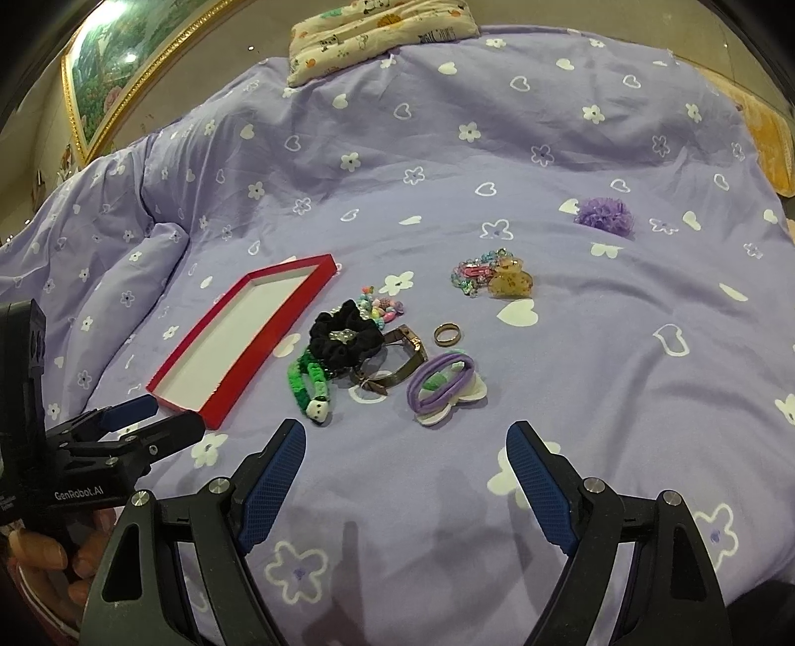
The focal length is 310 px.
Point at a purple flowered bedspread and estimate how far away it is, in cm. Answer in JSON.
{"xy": [647, 355], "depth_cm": 17.3}
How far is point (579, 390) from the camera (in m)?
0.179
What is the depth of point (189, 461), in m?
0.214
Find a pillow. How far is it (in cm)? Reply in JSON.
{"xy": [144, 281], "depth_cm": 60.7}
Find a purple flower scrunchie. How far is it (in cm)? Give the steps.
Location: (435, 402)
Opposite edges: (410, 407), (466, 354)
Span in pixels = √((466 − 410)² + (407 − 354)²) = 77 px
True span ≈ 5.4 cm
Depth = focal length × true span / span in pixels = 310 × 5.4 / 77 = 21.7 cm
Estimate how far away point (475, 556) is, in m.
0.123
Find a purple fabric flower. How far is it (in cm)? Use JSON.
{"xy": [605, 214], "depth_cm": 29.7}
